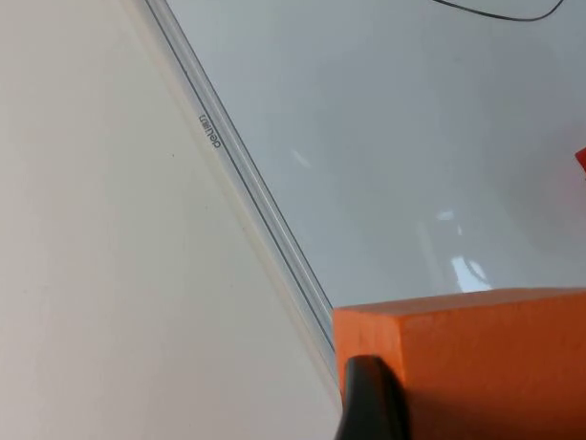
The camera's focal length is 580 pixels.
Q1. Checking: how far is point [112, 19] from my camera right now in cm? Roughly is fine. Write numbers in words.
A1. Thirty-seven centimetres

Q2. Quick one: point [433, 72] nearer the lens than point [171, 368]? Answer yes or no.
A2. No

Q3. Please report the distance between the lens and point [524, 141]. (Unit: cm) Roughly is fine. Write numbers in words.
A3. Thirty-six centimetres

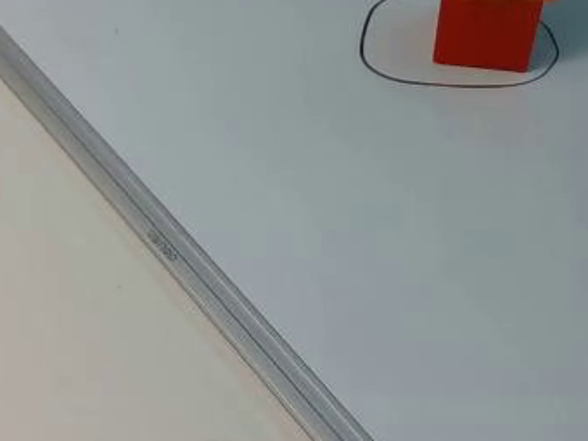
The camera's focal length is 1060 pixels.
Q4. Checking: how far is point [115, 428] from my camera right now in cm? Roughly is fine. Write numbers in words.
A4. Forty-four centimetres

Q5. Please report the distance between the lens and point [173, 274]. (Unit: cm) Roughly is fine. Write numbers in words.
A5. Forty-nine centimetres

